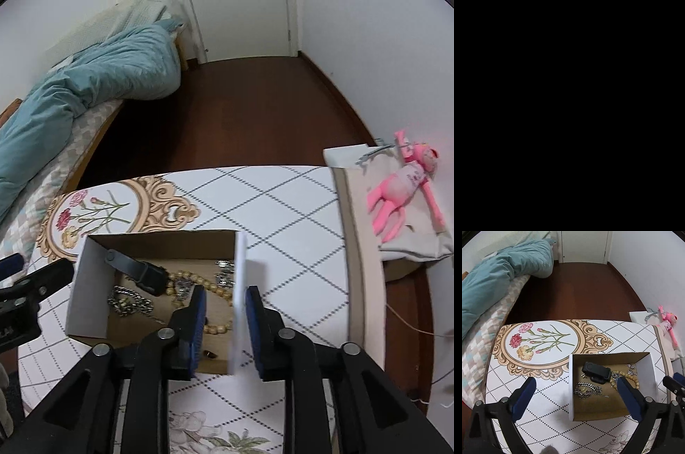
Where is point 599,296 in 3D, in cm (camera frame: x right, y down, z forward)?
(27.3, -50.1, 104.2)

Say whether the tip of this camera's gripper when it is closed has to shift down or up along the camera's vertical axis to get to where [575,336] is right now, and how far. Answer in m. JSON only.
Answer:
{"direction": "up", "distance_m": 0.059}

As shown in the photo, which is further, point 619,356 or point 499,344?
point 499,344

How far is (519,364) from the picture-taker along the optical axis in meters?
0.249

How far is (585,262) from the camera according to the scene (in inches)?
62.00

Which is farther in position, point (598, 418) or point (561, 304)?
point (561, 304)

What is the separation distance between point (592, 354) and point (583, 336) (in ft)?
0.346

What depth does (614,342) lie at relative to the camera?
278mm

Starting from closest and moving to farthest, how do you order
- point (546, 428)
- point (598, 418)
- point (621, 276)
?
1. point (598, 418)
2. point (546, 428)
3. point (621, 276)

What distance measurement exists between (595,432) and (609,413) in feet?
0.212

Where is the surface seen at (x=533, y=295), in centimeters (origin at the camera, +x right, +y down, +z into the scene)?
(-45.8, -53.8, 105.8)

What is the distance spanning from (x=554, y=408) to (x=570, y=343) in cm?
16.9

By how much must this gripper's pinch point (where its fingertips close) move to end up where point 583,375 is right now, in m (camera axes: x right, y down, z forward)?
(0.020, 0.035, 0.106)

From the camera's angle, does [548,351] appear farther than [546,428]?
Yes

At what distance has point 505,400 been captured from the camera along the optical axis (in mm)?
62

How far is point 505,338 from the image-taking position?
0.286 meters

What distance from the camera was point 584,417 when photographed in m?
0.150

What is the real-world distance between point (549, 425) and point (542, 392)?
8.2 centimetres

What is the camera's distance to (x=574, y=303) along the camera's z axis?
0.977m

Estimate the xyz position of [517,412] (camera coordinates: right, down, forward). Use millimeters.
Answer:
(-44, 53, 60)

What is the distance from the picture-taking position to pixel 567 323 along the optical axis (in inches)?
12.15

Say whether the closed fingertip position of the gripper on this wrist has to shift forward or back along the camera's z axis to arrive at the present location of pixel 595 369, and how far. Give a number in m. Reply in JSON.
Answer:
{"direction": "forward", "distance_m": 0.061}

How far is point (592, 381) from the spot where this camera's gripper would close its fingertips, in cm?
11.8

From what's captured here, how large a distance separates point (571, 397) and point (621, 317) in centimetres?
94.0

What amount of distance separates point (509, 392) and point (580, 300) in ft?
3.238

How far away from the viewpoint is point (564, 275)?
4.235 ft

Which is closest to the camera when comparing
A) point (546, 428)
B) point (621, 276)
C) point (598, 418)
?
point (598, 418)
